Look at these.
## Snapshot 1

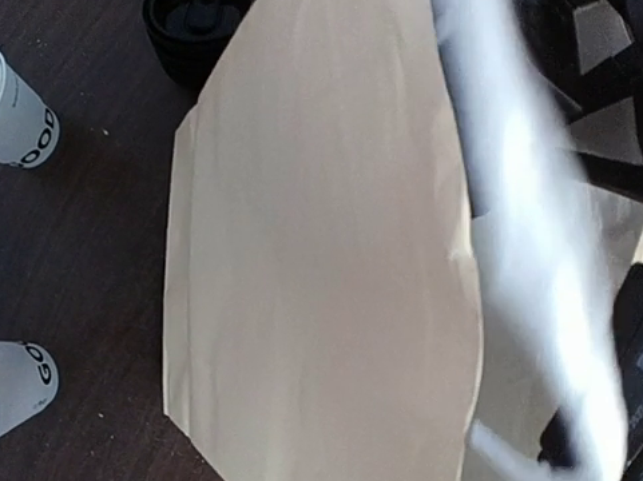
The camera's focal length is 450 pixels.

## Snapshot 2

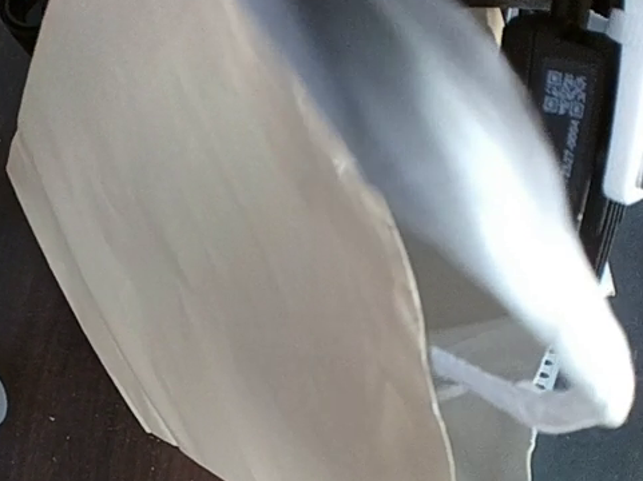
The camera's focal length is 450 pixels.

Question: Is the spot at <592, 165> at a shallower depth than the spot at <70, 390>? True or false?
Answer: true

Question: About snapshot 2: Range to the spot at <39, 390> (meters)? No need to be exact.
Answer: Somewhere near 0.32 meters.

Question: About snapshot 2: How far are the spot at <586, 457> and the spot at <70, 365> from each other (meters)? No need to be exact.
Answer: I get 0.48 meters.

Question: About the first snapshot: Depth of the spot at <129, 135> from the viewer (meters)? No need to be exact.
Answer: The spot at <129, 135> sits about 0.37 meters away.

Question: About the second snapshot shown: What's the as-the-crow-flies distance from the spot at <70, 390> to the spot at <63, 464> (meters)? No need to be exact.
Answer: My estimate is 0.07 meters.

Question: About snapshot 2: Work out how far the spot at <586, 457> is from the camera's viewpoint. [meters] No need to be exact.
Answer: I'd estimate 0.35 meters.

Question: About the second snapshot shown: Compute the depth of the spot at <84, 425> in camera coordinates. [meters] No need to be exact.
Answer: The spot at <84, 425> sits about 0.32 meters away.

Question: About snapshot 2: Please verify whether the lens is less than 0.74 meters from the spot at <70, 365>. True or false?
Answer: true

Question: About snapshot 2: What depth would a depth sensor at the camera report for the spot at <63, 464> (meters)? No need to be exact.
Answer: About 0.31 meters.

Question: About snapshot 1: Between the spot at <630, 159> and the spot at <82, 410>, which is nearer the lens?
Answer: It looks like the spot at <630, 159> is nearer.

